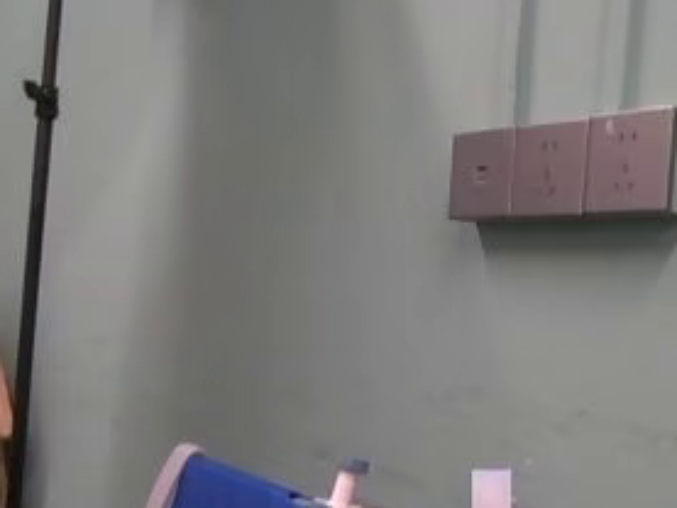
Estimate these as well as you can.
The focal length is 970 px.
(1) In three-dimensional space, how far apart are point column 101, row 42 and point column 392, row 409?
A. 1923 mm
B. 995 mm
Solution: B.
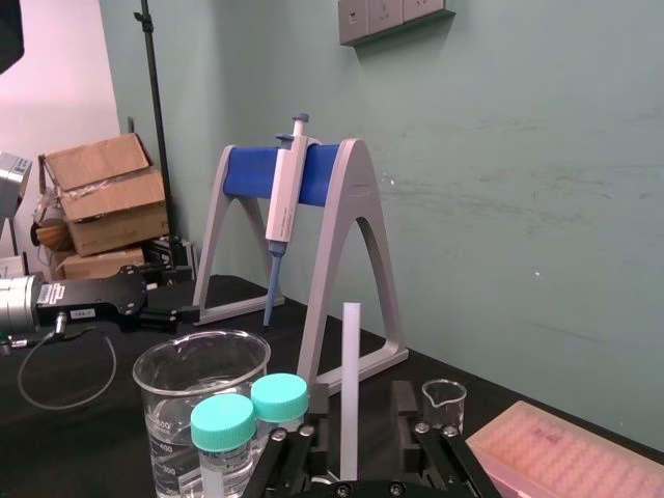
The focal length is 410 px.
(2) In three-dimensional space, how far apart are point column 596, row 210 and point column 18, row 221?
A. 5577 mm
B. 2562 mm
Solution: B.
